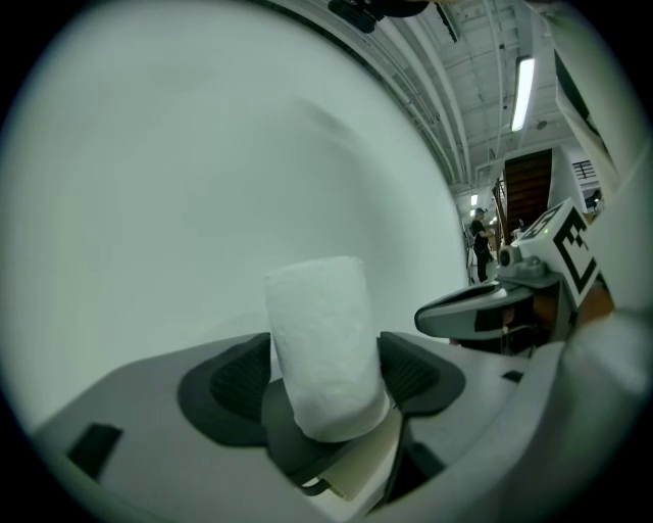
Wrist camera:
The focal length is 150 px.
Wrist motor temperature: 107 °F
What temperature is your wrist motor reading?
107 °F
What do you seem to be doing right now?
Gripping a white roll
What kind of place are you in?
An indoor workspace
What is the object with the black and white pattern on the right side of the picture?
It is a white box-like object with a black square marker pattern on its face.
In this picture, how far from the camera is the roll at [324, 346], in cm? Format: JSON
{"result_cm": 6.4}
